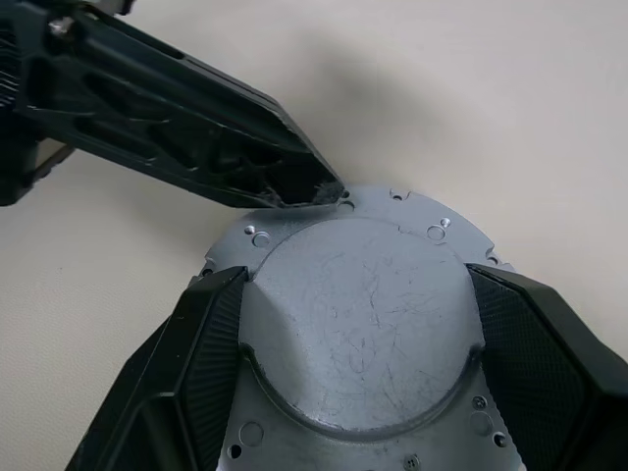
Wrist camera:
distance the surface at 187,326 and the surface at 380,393 approximately 4.3 cm
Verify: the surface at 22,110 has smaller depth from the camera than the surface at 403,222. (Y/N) Y
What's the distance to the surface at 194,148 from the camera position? approximately 8.9 cm
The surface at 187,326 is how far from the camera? approximately 6.8 cm
